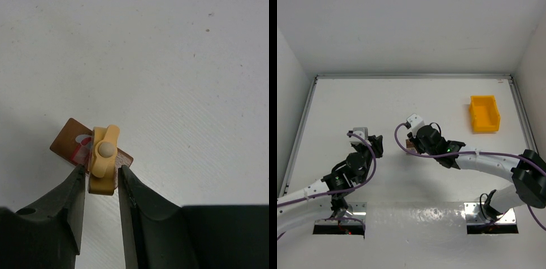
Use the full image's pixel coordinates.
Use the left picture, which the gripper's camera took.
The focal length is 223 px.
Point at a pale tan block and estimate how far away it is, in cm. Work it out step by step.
Position in the image: (104, 153)
Edges: (100, 193), (105, 128)
Apparent size = √((105 − 100)² + (193 − 128)²) = 65 px
Real size ≈ 4.2 cm
Depth = focal length × real size / apparent size = 223 × 4.2 / 65 = 14.4 cm
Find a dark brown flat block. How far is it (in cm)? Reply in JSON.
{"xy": [68, 142], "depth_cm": 16.7}
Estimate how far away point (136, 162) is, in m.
0.276
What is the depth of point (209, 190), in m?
0.284
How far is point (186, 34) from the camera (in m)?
0.311
